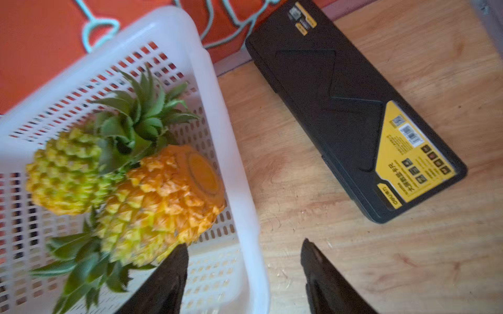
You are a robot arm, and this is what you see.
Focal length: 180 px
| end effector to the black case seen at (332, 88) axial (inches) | 5.4 |
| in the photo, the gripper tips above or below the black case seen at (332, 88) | below |
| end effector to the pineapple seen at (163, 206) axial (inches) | 2.2 |
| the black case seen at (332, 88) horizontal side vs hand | right |
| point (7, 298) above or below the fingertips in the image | below |
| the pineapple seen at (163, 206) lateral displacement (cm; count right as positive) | -7.3 |
